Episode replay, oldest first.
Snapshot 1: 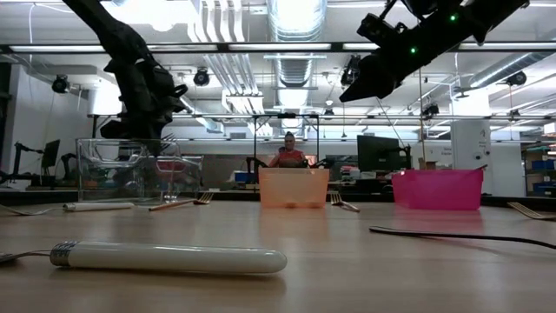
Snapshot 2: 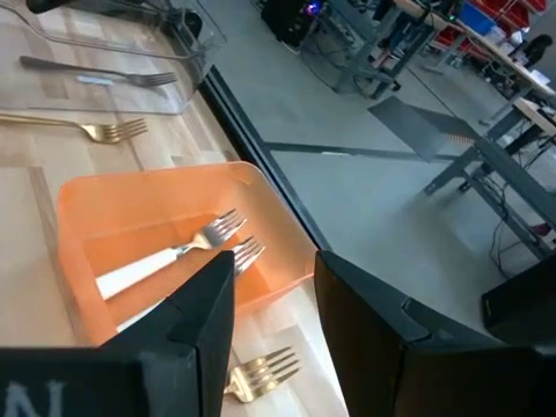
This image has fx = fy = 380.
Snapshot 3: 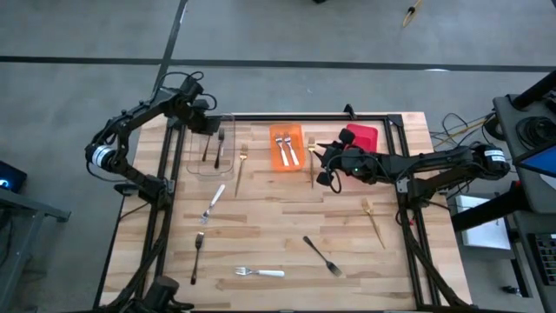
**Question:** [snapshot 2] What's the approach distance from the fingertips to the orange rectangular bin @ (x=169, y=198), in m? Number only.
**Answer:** 0.225

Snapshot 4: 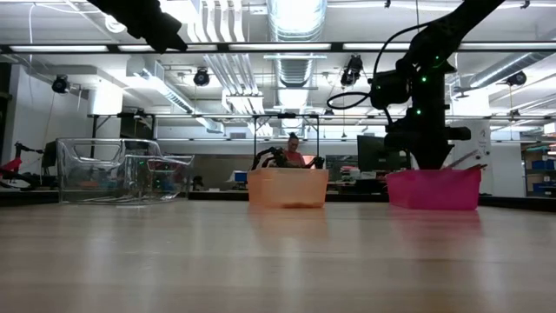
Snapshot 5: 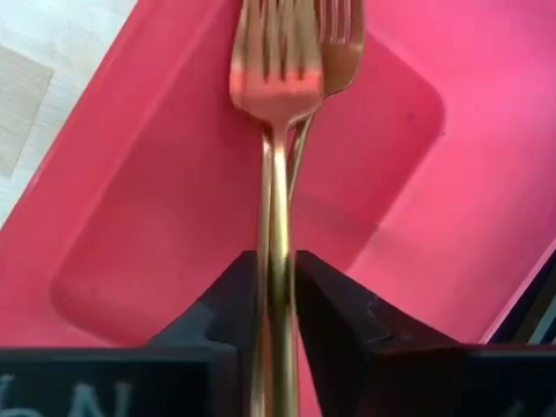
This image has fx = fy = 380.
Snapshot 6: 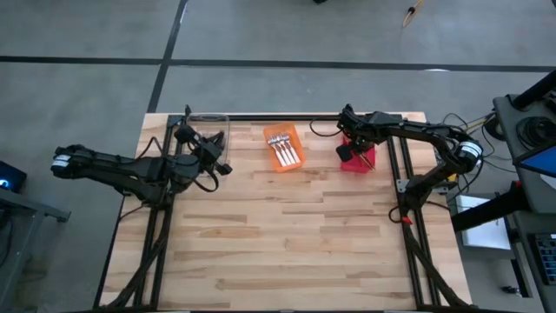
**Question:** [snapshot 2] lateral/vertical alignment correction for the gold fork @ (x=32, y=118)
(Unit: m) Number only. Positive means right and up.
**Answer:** (-0.216, 0.007)

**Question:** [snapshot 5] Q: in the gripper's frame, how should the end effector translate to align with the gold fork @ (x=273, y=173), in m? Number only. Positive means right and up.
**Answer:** (-0.002, 0.024)

